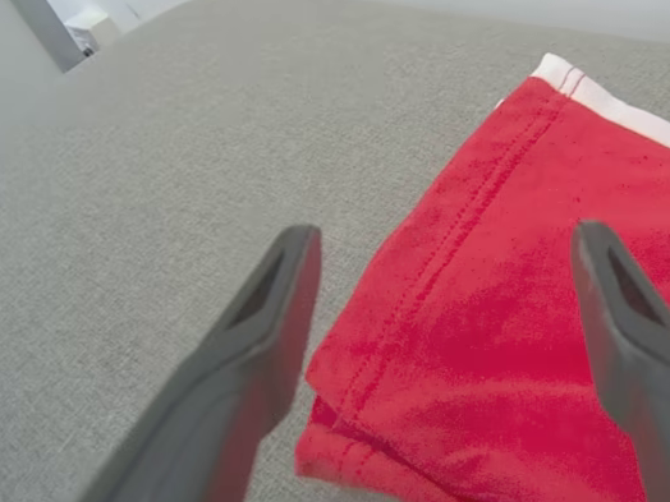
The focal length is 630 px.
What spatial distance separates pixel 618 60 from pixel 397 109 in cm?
12.3

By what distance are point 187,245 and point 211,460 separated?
0.807 ft

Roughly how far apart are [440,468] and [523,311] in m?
0.048

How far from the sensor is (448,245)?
0.614 feet

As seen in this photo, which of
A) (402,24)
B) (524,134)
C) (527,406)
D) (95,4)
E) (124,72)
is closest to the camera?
(527,406)

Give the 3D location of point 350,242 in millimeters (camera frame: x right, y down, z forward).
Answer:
(7, -4, 269)

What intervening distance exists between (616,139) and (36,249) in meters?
0.294

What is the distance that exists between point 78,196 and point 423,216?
250 mm

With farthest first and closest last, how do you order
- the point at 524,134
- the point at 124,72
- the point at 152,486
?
the point at 124,72, the point at 524,134, the point at 152,486

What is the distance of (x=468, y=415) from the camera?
0.159 m

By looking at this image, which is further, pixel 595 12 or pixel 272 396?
pixel 595 12

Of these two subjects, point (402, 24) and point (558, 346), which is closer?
point (558, 346)

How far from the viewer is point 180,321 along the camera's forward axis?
0.908ft

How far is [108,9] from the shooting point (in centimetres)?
101.3

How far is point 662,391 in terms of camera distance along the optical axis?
0.233ft

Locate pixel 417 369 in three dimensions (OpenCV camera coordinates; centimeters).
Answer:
(2.2, 3.2, 17.1)

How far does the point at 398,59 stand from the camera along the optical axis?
375 millimetres

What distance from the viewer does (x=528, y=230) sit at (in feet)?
0.600

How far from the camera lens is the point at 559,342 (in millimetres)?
164

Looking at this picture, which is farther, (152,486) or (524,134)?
(524,134)

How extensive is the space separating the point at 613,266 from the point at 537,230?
0.302ft

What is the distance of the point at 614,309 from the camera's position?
3.32 inches

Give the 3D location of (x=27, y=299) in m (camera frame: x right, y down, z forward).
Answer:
(-0.142, 0.022, 0.331)
